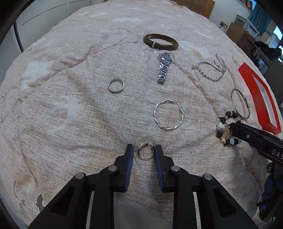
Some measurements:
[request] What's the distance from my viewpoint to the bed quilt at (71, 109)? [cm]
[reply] Approximately 10.5 cm.
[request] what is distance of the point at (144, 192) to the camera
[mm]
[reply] About 86 mm from the camera.
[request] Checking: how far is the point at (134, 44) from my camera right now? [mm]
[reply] That's 158 mm.
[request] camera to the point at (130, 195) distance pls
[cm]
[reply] 8.3 cm.
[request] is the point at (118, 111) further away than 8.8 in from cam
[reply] No.
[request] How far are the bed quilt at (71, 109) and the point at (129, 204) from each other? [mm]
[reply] Looks like 118 mm.
